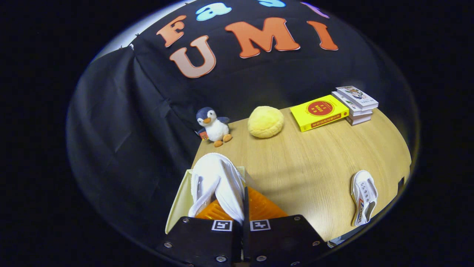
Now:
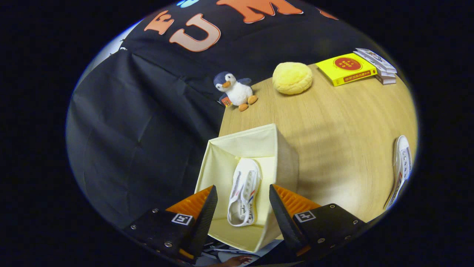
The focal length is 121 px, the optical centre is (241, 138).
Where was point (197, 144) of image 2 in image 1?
[169, 169]
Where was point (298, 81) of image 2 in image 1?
[269, 127]
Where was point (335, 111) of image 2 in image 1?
[298, 155]
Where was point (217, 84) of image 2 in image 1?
[198, 118]
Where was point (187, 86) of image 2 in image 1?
[170, 110]
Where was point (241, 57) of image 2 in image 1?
[226, 95]
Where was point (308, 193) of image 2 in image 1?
hidden
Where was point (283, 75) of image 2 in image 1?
[257, 120]
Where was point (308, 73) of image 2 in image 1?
[279, 119]
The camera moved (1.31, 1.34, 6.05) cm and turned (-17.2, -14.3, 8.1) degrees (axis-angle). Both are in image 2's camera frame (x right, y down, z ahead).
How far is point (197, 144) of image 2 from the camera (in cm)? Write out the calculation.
Match in image 1: (169, 169)
Lens distortion: too large to triangulate
Depth by eye ≈ 87.8 cm
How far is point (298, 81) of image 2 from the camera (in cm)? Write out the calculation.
Match in image 1: (269, 127)
Lens distortion: too large to triangulate
Depth by eye ≈ 34.0 cm
